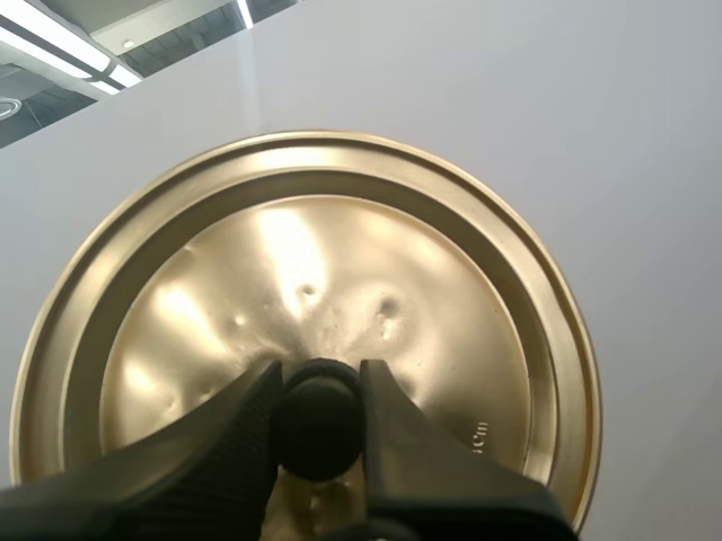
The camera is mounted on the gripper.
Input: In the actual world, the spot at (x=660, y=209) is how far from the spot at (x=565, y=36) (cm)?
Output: 18.8
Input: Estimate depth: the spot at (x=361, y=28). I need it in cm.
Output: 41.9
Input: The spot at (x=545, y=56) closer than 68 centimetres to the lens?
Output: Yes
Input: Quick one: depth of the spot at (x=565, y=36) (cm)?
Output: 42.1
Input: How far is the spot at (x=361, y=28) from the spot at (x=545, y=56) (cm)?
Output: 17.9
